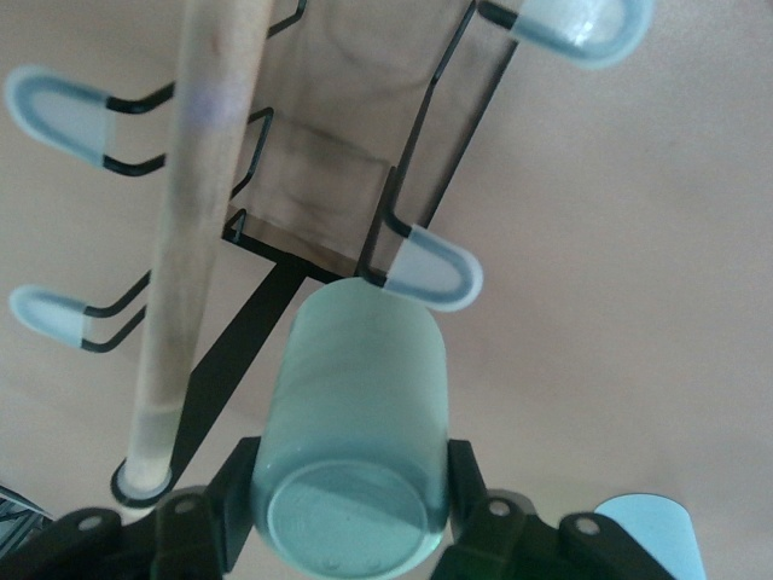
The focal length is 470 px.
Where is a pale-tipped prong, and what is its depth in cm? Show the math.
Pixel: (425, 270)
Edges: (396, 254), (477, 295)
Apparent span = √((477 - 396)² + (295 - 254)²) = 91 px
True span ≈ 2.4 cm
Depth = focal length · true span / apparent span = 470 · 2.4 / 91 = 12.4 cm
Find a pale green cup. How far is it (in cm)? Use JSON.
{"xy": [353, 423], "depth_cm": 12.8}
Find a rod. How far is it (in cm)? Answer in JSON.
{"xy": [195, 242], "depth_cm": 10.0}
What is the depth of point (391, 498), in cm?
12.5
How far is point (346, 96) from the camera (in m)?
0.24
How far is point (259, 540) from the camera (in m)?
0.49
